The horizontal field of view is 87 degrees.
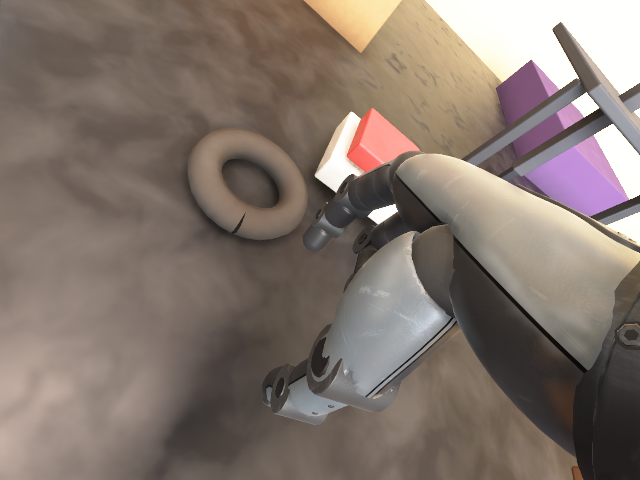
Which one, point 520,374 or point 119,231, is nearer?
point 520,374

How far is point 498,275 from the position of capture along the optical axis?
6.5 centimetres

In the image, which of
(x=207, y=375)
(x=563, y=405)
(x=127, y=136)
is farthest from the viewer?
(x=127, y=136)

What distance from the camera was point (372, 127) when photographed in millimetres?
280

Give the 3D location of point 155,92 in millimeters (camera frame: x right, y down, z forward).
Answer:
(-118, -106, 244)

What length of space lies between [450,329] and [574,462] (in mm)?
383

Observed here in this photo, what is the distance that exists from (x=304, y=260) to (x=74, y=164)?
0.152 m

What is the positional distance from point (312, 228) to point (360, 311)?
0.108m

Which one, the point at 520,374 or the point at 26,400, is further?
the point at 26,400

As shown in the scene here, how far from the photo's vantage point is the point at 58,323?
155 mm

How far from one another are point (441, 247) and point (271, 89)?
0.291m

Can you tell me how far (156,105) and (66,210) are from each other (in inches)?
4.03

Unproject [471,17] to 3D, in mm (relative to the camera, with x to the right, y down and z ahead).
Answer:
(438, -643, 977)

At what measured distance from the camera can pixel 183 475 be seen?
0.511 feet

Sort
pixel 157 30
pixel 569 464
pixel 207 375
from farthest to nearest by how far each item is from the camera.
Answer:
pixel 569 464
pixel 157 30
pixel 207 375

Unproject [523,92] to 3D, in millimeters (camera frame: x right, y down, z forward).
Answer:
(451, -327, 749)

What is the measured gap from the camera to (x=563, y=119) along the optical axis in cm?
65.2

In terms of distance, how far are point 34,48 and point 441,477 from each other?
1.262 feet

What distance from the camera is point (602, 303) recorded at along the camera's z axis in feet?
0.173

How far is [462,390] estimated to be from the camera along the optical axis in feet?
0.943

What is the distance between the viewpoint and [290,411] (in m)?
0.124

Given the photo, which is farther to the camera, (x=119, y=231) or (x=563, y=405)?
(x=119, y=231)

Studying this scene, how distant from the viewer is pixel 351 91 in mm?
411
